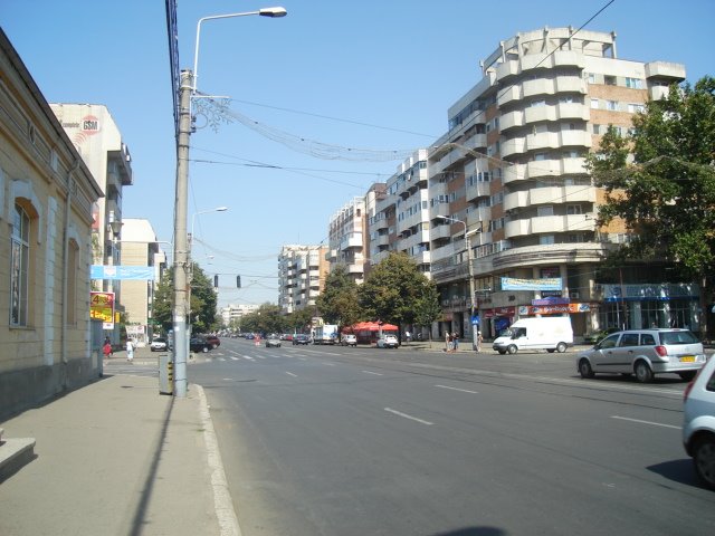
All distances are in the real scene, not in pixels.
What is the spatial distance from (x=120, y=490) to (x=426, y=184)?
7107 centimetres

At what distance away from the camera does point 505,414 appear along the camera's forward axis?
39.1 ft

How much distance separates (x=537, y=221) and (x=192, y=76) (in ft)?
139

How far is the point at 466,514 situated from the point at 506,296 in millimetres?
52898

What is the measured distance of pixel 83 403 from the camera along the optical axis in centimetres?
1406

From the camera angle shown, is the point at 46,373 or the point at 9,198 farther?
the point at 46,373

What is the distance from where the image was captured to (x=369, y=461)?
8.20m

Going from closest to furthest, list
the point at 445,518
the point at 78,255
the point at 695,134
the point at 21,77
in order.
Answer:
1. the point at 445,518
2. the point at 21,77
3. the point at 78,255
4. the point at 695,134

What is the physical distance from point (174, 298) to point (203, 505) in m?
11.2

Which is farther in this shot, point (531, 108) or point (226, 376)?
point (531, 108)

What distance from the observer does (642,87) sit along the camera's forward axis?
58.8 m

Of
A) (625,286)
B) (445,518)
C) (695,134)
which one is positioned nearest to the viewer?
(445,518)

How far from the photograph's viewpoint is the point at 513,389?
55.7ft

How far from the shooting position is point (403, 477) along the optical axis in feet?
23.8

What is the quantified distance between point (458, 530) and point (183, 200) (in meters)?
13.4

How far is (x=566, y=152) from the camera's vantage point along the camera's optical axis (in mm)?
55094

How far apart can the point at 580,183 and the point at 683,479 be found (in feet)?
167

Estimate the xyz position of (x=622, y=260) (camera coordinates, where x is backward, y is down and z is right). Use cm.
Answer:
(-4997, -61, 2219)

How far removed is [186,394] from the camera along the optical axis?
1653 cm

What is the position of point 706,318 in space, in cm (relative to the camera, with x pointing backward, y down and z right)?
(-5641, 480, 3295)

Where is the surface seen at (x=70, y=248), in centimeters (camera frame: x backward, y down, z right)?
(-1864, -61, -894)

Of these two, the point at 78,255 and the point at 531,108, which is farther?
the point at 531,108

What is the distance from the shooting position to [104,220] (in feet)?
186
